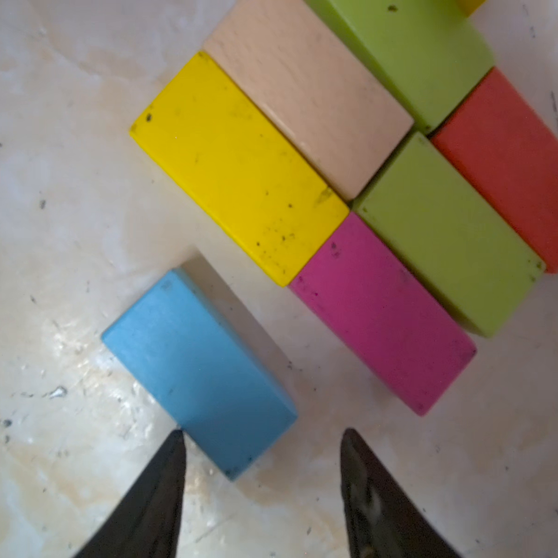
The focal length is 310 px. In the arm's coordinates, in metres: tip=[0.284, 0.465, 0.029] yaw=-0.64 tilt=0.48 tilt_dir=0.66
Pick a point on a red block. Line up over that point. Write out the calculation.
Red block: at (494, 138)
Where the gripper would land: (257, 454)
Error right in the picture ≈ 0.072 m
Error up in the picture ≈ 0.091 m
Picture right, in the arm's axes = (cos(yaw), sin(yaw)) = (cos(-0.64), sin(-0.64)) = (0.802, -0.597)
Picture up, in the arm's axes = (-sin(yaw), cos(yaw)) = (0.597, 0.802)
Move = error right × picture right + error up × picture up = 0.072 × (0.802, -0.597) + 0.091 × (0.597, 0.802) = (0.112, 0.030) m
Target = tip + move = (0.284, 0.465) + (0.112, 0.030) = (0.396, 0.495) m
Length of the move = √(0.112² + 0.030²) = 0.116 m
Lined up before moving (within 0.02 m)? 0.116 ≥ 0.02, so no
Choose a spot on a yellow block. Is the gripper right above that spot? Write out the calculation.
Yellow block: at (203, 130)
Where the gripper would land: (257, 454)
Error right in the picture ≈ -0.017 m
Error up in the picture ≈ 0.088 m
Picture right, in the arm's axes = (cos(yaw), sin(yaw)) = (cos(-0.64), sin(-0.64)) = (0.802, -0.597)
Picture up, in the arm's axes = (-sin(yaw), cos(yaw)) = (0.597, 0.802)
Move = error right × picture right + error up × picture up = -0.017 × (0.802, -0.597) + 0.088 × (0.597, 0.802) = (0.039, 0.081) m
Target = tip + move = (0.284, 0.465) + (0.039, 0.081) = (0.323, 0.546) m
Length of the move = √(0.039² + 0.081²) = 0.090 m
Lined up (within 0.02 m)? 0.090 ≥ 0.02, so no
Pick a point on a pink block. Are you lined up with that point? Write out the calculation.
Pink block: at (355, 285)
Where the gripper would land: (257, 454)
Error right in the picture ≈ 0.029 m
Error up in the picture ≈ 0.048 m
Picture right, in the arm's axes = (cos(yaw), sin(yaw)) = (cos(-0.64), sin(-0.64)) = (0.802, -0.597)
Picture up, in the arm's axes = (-sin(yaw), cos(yaw)) = (0.597, 0.802)
Move = error right × picture right + error up × picture up = 0.029 × (0.802, -0.597) + 0.048 × (0.597, 0.802) = (0.052, 0.021) m
Target = tip + move = (0.284, 0.465) + (0.052, 0.021) = (0.336, 0.486) m
Length of the move = √(0.052² + 0.021²) = 0.056 m
Lined up (within 0.02 m)? 0.056 ≥ 0.02, so no
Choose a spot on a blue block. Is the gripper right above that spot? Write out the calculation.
Blue block: at (172, 340)
Where the gripper would land: (257, 454)
Error right in the picture ≈ -0.026 m
Error up in the picture ≈ 0.033 m
Picture right, in the arm's axes = (cos(yaw), sin(yaw)) = (cos(-0.64), sin(-0.64)) = (0.802, -0.597)
Picture up, in the arm's axes = (-sin(yaw), cos(yaw)) = (0.597, 0.802)
Move = error right × picture right + error up × picture up = -0.026 × (0.802, -0.597) + 0.033 × (0.597, 0.802) = (-0.001, 0.042) m
Target = tip + move = (0.284, 0.465) + (-0.001, 0.042) = (0.283, 0.507) m
Length of the move = √((-0.001)² + 0.042²) = 0.042 m
Lined up (within 0.02 m)? 0.042 ≥ 0.02, so no
